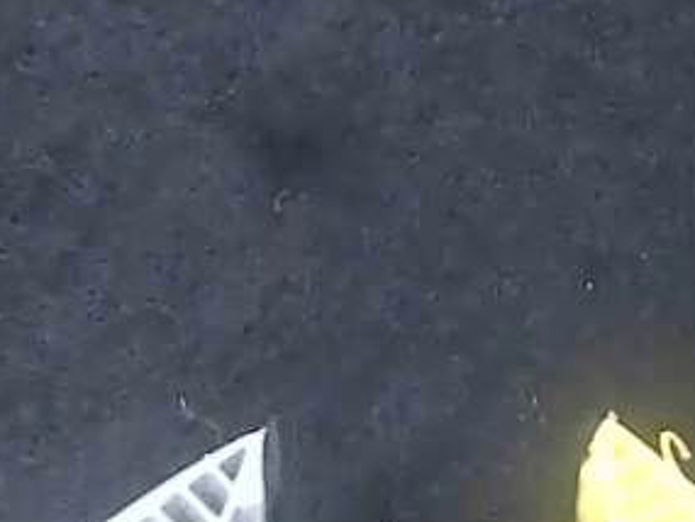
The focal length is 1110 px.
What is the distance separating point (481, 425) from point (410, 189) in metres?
0.037

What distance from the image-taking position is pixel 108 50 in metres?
0.160

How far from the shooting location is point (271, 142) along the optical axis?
0.162m

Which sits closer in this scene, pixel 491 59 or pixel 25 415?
pixel 25 415

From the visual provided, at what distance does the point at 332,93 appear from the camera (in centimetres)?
16.5

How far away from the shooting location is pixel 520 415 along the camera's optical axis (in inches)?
6.41

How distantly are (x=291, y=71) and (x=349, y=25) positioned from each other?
12 mm

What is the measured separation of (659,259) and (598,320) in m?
0.015

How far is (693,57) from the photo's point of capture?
18.0 centimetres

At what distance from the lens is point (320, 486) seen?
0.155 metres

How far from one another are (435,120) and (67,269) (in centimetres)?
5.8

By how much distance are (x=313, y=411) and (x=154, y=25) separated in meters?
0.060

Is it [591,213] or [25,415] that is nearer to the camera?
[25,415]

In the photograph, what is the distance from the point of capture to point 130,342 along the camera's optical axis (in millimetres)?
153

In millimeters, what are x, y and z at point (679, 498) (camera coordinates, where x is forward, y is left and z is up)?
(109, -33, -24)

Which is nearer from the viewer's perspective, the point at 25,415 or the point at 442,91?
the point at 25,415

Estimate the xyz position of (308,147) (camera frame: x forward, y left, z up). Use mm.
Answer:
(163, 6, 17)

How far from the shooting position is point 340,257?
0.161 m

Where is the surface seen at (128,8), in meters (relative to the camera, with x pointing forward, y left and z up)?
(0.162, 0.031, 0.036)

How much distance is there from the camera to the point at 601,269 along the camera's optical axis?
0.170 metres

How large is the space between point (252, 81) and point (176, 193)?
0.79 inches
